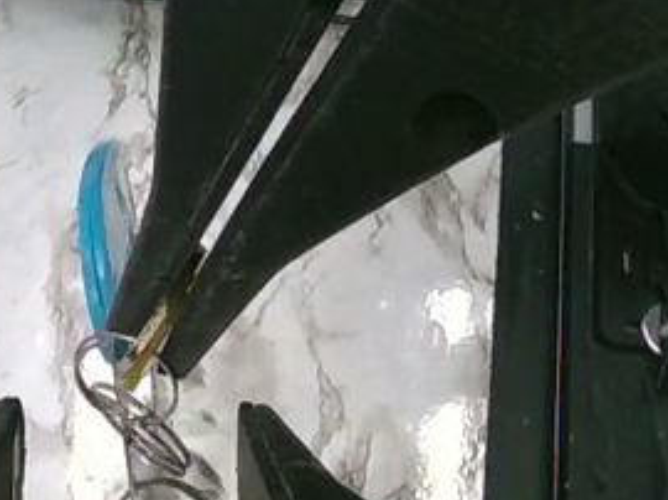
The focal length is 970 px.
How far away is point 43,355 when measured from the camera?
1.498ft

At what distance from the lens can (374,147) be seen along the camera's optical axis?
10.5 centimetres

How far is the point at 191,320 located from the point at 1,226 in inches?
14.49

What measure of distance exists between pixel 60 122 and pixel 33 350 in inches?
4.98

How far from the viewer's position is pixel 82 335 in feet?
1.518

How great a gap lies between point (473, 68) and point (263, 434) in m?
0.058

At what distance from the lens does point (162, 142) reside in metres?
0.118

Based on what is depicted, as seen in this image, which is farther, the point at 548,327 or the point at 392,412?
the point at 548,327

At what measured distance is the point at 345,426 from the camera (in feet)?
1.526

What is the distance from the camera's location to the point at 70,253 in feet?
1.571

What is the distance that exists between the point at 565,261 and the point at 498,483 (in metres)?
0.120

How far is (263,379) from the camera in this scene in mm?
468

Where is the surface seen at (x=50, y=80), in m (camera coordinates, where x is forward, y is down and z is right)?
(0.514, -0.092, -0.154)

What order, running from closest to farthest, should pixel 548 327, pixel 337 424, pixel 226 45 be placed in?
pixel 226 45, pixel 337 424, pixel 548 327

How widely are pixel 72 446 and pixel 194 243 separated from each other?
338mm

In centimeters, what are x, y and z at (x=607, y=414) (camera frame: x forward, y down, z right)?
(48.6, 7.9, 12.8)

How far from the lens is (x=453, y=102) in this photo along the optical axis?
96 millimetres

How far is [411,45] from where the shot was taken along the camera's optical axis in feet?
0.299

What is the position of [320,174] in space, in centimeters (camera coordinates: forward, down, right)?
(11.2, -0.8, -0.2)

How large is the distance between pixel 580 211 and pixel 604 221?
0.044 ft

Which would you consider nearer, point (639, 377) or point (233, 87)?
point (233, 87)

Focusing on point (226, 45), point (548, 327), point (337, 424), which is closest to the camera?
point (226, 45)
